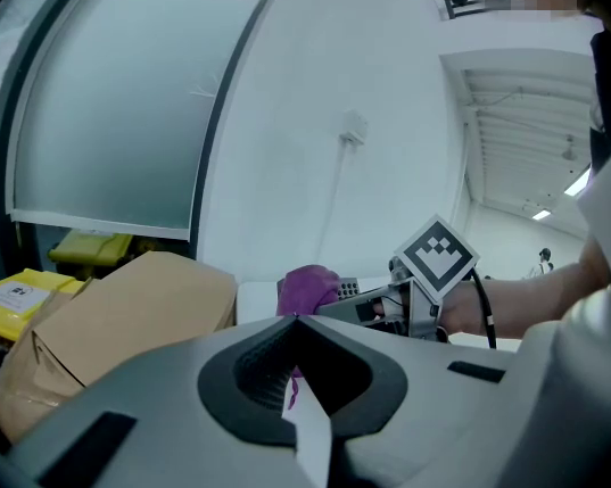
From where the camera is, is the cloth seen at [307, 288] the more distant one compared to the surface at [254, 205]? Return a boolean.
false
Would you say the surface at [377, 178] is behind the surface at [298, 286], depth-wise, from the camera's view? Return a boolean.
true
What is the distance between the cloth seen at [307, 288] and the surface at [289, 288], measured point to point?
2.6 cm
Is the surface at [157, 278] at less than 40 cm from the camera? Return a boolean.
true
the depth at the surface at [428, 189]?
95.5 cm
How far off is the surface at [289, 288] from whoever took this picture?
23.5 cm
